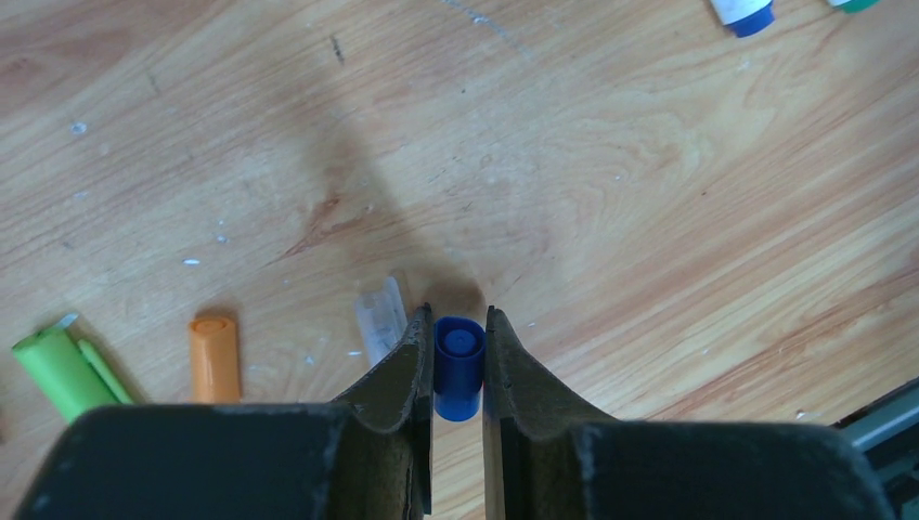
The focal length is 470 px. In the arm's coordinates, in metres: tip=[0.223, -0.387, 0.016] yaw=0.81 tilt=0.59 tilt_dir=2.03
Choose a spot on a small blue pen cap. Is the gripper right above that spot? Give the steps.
Small blue pen cap: pixel (457, 374)
Spot straight below the gripper: (459, 311)
Gap right in the picture: about -0.007 m
Gap up in the picture: about -0.004 m
Picture right, in the arm's axes = (cos(yaw), sin(yaw)) = (cos(0.81), sin(0.81)) = (0.689, 0.724)
Picture up, in the arm's axes = (-sin(yaw), cos(yaw)) = (-0.724, 0.689)
Move = gap right * picture right + gap up * picture up = -0.007 * (0.689, 0.724) + (-0.004) * (-0.724, 0.689) = (-0.002, -0.008) m
New position = tip + move = (0.223, -0.387) + (-0.002, -0.008) = (0.221, -0.395) m
Distance to move = sqrt((-0.002)^2 + (-0.008)^2) = 0.008 m
Lined up (within 0.02 m)? 0.008 < 0.02, so yes
